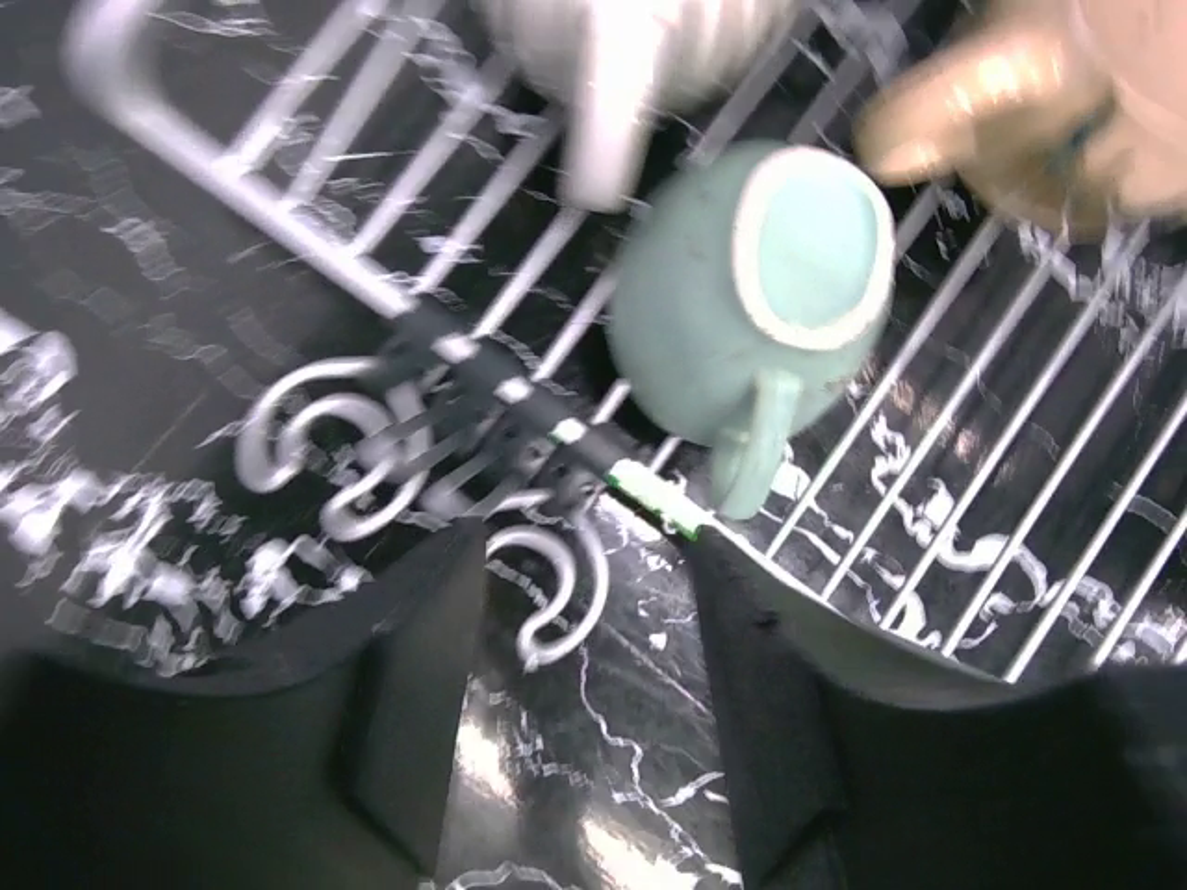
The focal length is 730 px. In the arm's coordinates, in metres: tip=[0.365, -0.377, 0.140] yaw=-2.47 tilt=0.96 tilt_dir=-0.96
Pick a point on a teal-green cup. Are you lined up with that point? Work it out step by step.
Teal-green cup: at (755, 269)
Going straight down, the gripper lands at: (568, 536)
Gap right in the picture ~ 0.044 m
Gap up in the picture ~ 0.068 m
Picture right, in the arm's axes = (cos(yaw), sin(yaw)) = (cos(-2.47), sin(-2.47)) = (-0.783, -0.622)
Picture up, in the arm's axes = (-sin(yaw), cos(yaw)) = (0.622, -0.783)
Move = gap right * picture right + gap up * picture up = 0.044 * (-0.783, -0.622) + 0.068 * (0.622, -0.783) = (0.008, -0.081) m
New position = tip + move = (0.365, -0.377) + (0.008, -0.081) = (0.373, -0.458) m
Distance to move = sqrt(0.008**2 + (-0.081)**2) = 0.081 m
Lined up (within 0.02 m)? 0.081 >= 0.02, so no
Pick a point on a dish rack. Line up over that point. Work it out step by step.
Dish rack: at (451, 390)
Going straight down, the gripper lands at: (568, 536)
Gap right in the picture ~ -0.034 m
Gap up in the picture ~ 0.041 m
Picture right, in the arm's axes = (cos(yaw), sin(yaw)) = (cos(-2.47), sin(-2.47)) = (-0.783, -0.622)
Picture up, in the arm's axes = (-sin(yaw), cos(yaw)) = (0.622, -0.783)
Move = gap right * picture right + gap up * picture up = -0.034 * (-0.783, -0.622) + 0.041 * (0.622, -0.783) = (0.052, -0.011) m
New position = tip + move = (0.365, -0.377) + (0.052, -0.011) = (0.417, -0.388) m
Distance to move = sqrt(0.052**2 + (-0.011)**2) = 0.053 m
Lined up before the move (within 0.02 m)? 0.053 >= 0.02, so no
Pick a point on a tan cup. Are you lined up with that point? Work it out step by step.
Tan cup: at (1052, 106)
Going straight down, the gripper lands at: (568, 536)
Gap right in the picture ~ 0.117 m
Gap up in the picture ~ 0.110 m
Picture right, in the arm's axes = (cos(yaw), sin(yaw)) = (cos(-2.47), sin(-2.47)) = (-0.783, -0.622)
Picture up, in the arm's axes = (-sin(yaw), cos(yaw)) = (0.622, -0.783)
Move = gap right * picture right + gap up * picture up = 0.117 * (-0.783, -0.622) + 0.110 * (0.622, -0.783) = (-0.023, -0.159) m
New position = tip + move = (0.365, -0.377) + (-0.023, -0.159) = (0.342, -0.536) m
Distance to move = sqrt((-0.023)**2 + (-0.159)**2) = 0.161 m
Lined up (within 0.02 m)? 0.161 >= 0.02, so no
